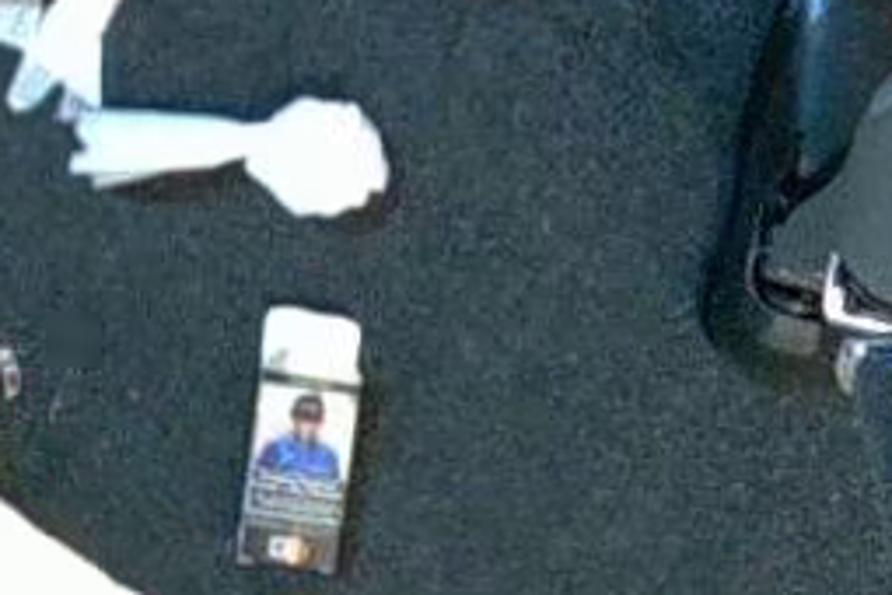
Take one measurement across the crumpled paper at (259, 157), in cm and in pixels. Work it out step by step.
Physical size: about 14.7 cm
Edge pixels: (71, 157), (386, 157)
Size in the image = 386 - 71 = 315 px
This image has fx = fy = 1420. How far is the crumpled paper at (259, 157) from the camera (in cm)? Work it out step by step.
Depth = focal length * physical size / size in the image = 1420 * 14.7 / 315 = 66.3 cm
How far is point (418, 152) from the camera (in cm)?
66.1
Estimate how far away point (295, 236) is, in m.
0.670
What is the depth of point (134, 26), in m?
0.653
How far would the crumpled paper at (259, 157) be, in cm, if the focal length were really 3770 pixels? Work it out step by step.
Depth = focal length * physical size / size in the image = 3770 * 14.7 / 315 = 175.9 cm
